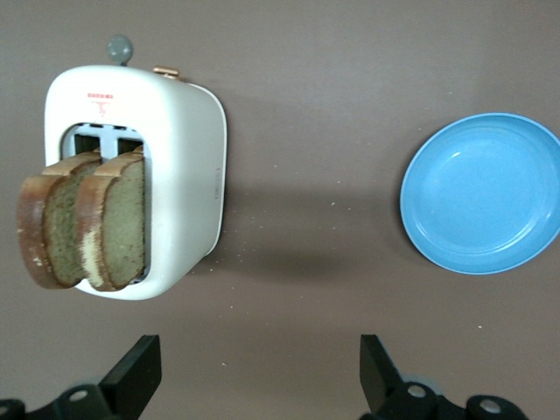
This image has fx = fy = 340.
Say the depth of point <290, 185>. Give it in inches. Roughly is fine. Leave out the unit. 18
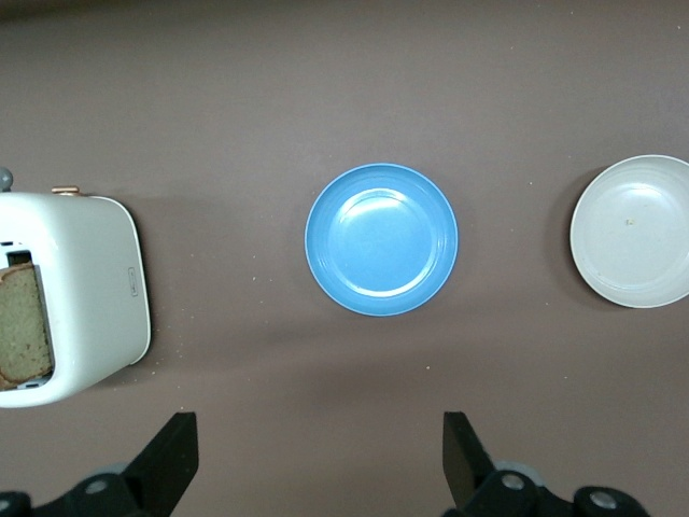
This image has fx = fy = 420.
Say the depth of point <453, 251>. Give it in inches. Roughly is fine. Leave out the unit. 21
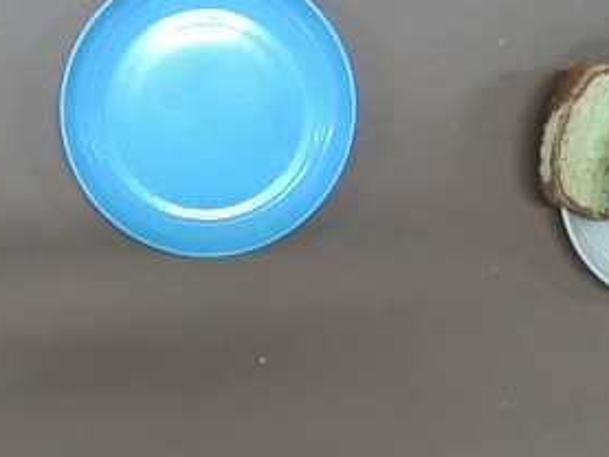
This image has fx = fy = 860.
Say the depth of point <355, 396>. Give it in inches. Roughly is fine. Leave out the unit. 26
